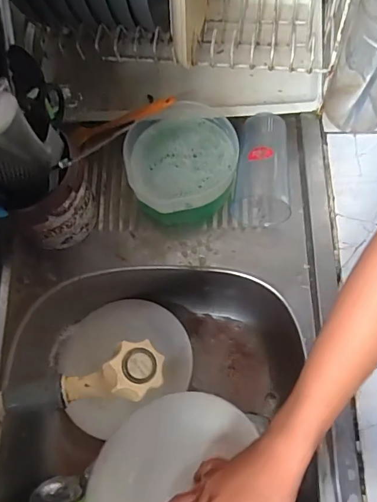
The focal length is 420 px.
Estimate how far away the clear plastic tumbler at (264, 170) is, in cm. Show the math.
Edges: (260, 113), (260, 227)
True size ≈ 15.1 cm
Size in pixels = 227 − 113 = 114 px
Distance = focal length × true size / size in pixels = 420 × 15.1 / 114 = 55.6 cm
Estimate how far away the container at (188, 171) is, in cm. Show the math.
Edges: (180, 102), (180, 225)
True size ≈ 16.6 cm
Size in pixels = 225 − 102 = 123 px
Distance = focal length × true size / size in pixels = 420 × 16.6 / 123 = 56.7 cm
